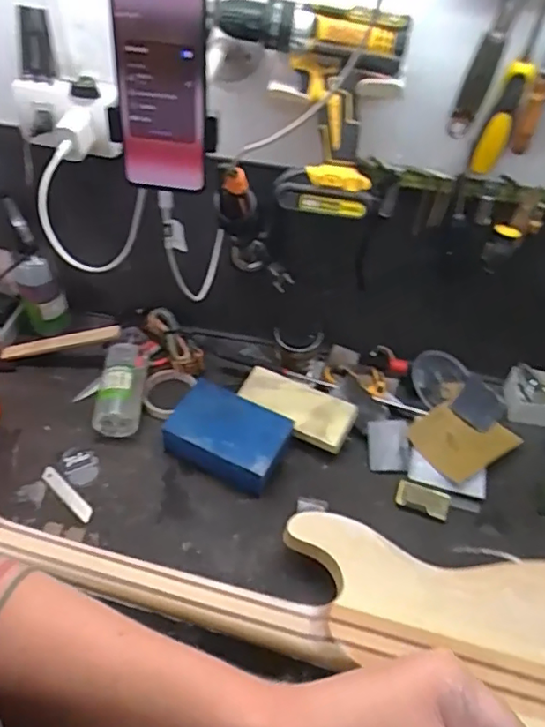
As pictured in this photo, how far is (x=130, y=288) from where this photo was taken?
36.88 inches

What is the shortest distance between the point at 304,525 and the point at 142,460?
0.263 m

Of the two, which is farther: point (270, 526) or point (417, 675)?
point (270, 526)

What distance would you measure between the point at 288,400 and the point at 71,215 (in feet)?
1.306

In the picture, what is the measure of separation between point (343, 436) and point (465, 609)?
0.899 ft

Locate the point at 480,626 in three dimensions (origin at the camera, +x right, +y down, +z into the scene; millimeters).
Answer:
(234, 296, 655)

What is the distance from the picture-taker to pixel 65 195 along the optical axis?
2.396 feet

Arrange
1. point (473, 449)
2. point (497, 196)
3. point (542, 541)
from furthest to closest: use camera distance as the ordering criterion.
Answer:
point (473, 449), point (542, 541), point (497, 196)

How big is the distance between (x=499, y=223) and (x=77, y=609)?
2.157ft

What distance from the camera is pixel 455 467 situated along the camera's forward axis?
34.68 inches

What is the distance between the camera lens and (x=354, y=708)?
285 mm

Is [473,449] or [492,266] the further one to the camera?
[473,449]

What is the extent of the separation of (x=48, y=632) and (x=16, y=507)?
519 mm

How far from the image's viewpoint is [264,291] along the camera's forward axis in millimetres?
906

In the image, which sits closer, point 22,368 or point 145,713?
point 145,713

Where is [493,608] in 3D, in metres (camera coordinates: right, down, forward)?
(0.256, 0.284, 0.674)

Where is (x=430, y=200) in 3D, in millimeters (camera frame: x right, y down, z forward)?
(204, -210, 751)

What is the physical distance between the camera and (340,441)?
838mm

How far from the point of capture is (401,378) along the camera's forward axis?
0.949 metres

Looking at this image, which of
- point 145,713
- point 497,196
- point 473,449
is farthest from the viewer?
point 473,449

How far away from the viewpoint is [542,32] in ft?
1.879

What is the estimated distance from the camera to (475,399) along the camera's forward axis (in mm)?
906

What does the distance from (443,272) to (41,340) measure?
24.85 inches
